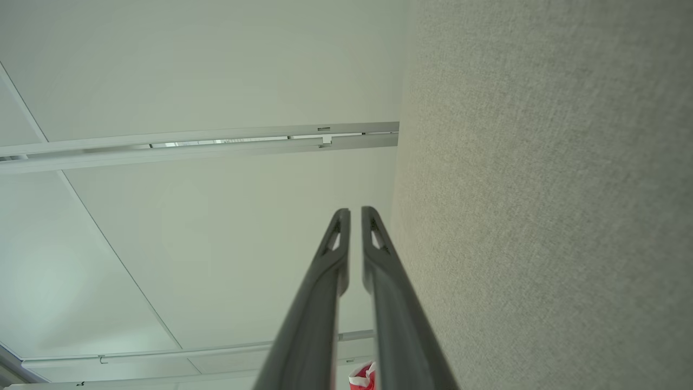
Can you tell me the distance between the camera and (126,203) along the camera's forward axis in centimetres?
78.0

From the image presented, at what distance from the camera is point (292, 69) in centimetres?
67.4

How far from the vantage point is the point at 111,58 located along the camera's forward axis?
1.981 feet

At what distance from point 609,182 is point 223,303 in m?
1.208

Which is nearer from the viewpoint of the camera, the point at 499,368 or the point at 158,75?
the point at 499,368

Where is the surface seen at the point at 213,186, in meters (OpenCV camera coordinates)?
(-0.394, -0.021, 0.790)

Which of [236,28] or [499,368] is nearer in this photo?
[499,368]

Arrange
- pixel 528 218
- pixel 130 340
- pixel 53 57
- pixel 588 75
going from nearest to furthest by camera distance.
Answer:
pixel 588 75, pixel 528 218, pixel 53 57, pixel 130 340

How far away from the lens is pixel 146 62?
0.618 metres

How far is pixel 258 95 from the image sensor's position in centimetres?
69.8

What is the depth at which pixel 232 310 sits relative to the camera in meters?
1.090

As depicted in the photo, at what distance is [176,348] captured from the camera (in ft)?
3.884

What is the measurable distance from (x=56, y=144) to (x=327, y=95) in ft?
2.433

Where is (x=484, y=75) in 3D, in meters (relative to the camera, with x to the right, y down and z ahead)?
(0.104, -0.089, 0.199)

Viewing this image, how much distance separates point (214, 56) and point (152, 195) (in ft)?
1.456

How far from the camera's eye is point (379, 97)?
727mm

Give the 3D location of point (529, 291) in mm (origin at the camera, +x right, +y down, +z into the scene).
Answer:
(117, 62, 168)

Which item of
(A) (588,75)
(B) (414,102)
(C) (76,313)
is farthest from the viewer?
(C) (76,313)

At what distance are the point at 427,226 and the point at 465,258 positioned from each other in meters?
0.087

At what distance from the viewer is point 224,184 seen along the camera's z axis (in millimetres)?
792

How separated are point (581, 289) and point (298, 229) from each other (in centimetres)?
84.1

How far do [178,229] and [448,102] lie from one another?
0.891 meters
